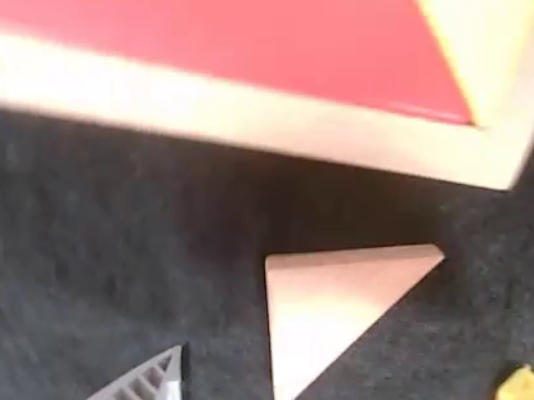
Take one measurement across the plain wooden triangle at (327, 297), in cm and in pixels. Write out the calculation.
Actual span ~ 2.5 cm
Edge pixels: (287, 254), (361, 334)
Span in the image = sqrt((361 - 287)**2 + (334 - 254)**2) = 109 px
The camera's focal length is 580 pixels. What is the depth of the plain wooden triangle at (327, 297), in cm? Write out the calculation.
Depth = focal length * actual span / span in the image = 580 * 2.5 / 109 = 13.3 cm
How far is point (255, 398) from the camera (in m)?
0.138
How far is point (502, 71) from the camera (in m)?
0.103
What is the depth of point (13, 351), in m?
0.134
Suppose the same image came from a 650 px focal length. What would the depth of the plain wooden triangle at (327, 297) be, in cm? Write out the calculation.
Depth = focal length * actual span / span in the image = 650 * 2.5 / 109 = 14.9 cm
